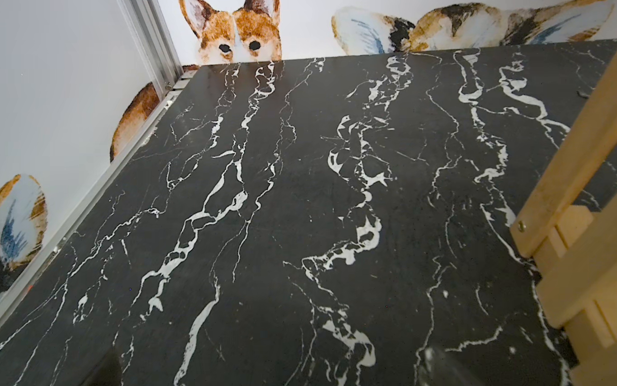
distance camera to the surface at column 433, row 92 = 0.323 metres
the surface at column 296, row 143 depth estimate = 0.291 metres
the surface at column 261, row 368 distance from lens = 0.165 metres
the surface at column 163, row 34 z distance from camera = 0.424 metres
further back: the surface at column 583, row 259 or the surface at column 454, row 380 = the surface at column 583, row 259
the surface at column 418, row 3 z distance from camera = 0.379 metres
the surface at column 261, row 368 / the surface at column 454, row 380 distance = 0.114 metres
